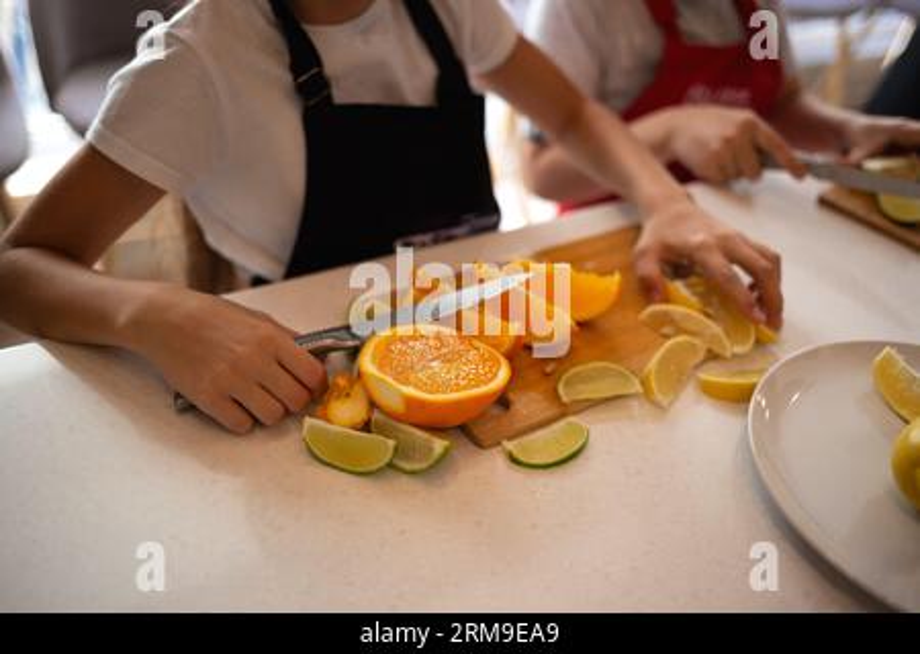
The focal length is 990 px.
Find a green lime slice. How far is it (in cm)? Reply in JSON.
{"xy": [348, 448], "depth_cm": 50.0}
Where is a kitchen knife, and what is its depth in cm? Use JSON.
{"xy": [426, 315], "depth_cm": 56.3}
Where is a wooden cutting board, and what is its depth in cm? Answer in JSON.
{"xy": [585, 344], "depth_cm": 58.3}
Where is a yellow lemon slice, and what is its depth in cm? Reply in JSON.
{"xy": [685, 325], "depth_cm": 59.3}
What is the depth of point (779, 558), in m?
0.471
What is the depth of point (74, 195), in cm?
57.1
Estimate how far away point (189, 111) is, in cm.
57.6
